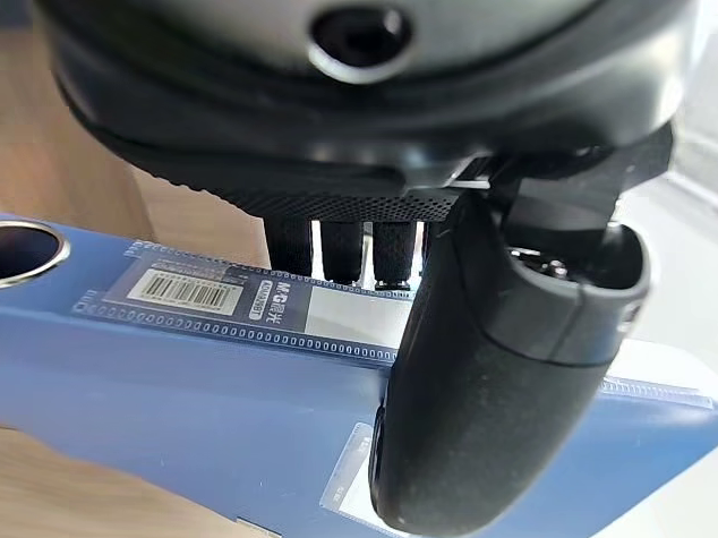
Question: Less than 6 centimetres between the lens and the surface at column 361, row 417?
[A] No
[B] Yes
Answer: [A] No

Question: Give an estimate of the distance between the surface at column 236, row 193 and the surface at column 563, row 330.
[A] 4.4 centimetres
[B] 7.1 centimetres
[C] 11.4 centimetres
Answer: [B] 7.1 centimetres

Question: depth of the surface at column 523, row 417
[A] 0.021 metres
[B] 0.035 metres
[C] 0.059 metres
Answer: [C] 0.059 metres

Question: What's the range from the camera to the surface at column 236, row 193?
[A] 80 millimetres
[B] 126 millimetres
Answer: [A] 80 millimetres

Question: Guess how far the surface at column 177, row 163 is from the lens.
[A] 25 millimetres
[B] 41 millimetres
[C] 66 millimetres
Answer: [C] 66 millimetres

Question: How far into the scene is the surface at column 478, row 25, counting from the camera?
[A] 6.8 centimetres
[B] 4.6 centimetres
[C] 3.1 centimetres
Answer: [B] 4.6 centimetres

